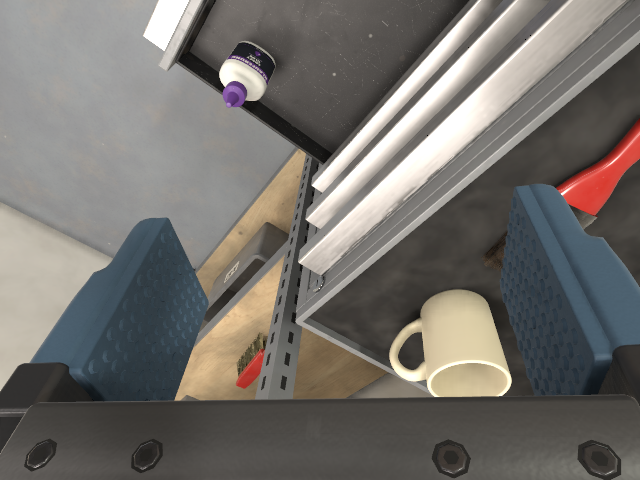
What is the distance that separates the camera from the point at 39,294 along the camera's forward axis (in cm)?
148.8

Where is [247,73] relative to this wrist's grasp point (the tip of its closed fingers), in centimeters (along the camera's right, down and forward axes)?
(-10.3, -22.7, 45.3)

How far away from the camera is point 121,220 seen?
1.609 meters

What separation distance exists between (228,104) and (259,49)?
0.527ft

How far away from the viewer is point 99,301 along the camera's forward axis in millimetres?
101

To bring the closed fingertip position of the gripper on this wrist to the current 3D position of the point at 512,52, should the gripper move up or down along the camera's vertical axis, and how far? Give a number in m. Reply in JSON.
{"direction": "up", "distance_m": 0.154}

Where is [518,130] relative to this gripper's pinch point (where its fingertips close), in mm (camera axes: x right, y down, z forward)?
(153, -91, 216)

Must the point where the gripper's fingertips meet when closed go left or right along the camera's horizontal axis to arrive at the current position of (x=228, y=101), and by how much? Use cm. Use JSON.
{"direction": "left", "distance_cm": 11.9}

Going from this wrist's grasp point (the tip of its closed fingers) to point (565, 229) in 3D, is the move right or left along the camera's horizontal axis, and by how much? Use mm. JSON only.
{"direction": "right", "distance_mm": 48}

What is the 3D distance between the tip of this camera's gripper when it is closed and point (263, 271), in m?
0.776

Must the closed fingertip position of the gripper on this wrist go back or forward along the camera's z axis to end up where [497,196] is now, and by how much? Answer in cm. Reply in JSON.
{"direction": "forward", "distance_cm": 26.6}

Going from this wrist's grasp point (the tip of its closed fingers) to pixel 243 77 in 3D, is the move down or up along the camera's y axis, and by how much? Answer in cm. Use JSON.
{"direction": "up", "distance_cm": 21.9}

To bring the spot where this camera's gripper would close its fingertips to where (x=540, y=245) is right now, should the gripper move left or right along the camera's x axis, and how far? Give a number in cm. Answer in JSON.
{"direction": "right", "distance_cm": 4.2}

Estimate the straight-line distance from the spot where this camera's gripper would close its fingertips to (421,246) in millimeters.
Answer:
326

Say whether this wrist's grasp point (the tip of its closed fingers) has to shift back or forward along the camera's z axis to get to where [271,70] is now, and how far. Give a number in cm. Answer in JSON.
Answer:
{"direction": "forward", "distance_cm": 51.1}

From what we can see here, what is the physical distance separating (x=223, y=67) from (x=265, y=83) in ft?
0.195

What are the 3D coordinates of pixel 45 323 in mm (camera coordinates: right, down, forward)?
(-911, 277, 1445)

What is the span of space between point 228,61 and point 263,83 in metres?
0.053

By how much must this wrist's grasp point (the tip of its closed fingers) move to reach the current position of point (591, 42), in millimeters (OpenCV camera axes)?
(199, -153, 197)

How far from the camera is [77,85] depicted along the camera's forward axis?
1281 mm
